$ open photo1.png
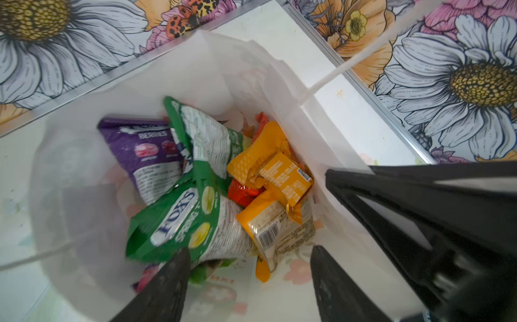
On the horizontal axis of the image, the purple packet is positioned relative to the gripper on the left.
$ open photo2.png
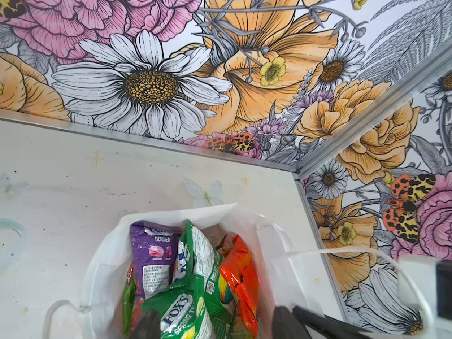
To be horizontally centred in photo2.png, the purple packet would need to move right.
